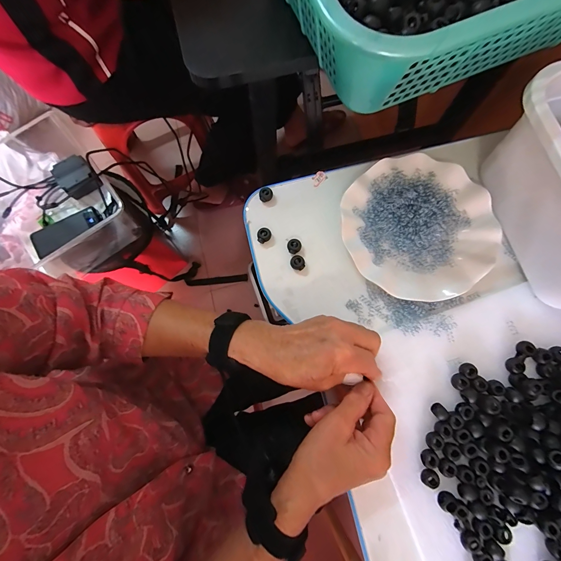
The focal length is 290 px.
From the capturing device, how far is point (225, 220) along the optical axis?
43.00 inches

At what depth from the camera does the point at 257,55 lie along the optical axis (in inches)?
12.90

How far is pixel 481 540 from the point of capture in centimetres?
29.1

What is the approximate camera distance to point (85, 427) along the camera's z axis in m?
0.235

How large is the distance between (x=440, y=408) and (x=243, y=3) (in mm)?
511

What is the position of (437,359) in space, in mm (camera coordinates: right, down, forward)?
(180, 90, 332)

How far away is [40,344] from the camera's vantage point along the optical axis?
24.9 cm

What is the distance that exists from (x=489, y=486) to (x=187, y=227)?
106.8 cm

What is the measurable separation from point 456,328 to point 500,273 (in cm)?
9.8

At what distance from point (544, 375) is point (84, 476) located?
0.460m

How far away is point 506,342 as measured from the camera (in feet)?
1.105

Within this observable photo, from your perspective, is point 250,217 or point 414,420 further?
point 250,217

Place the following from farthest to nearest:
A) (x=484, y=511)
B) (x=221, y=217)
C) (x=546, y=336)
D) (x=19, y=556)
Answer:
(x=221, y=217), (x=546, y=336), (x=484, y=511), (x=19, y=556)

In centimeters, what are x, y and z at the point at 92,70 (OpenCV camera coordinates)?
(-34.8, -38.8, 53.6)

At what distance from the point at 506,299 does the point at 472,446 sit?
0.172 metres

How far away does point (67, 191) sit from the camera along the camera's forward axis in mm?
697

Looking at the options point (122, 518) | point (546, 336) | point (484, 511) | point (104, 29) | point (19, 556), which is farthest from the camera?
point (104, 29)

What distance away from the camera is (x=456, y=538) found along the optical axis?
0.973ft

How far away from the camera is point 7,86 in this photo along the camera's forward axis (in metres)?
1.057

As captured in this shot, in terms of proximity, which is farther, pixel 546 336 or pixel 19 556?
pixel 546 336

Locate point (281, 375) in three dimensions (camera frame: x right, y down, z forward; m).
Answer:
(0.001, 0.090, 0.272)

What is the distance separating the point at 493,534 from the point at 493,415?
4.48 inches
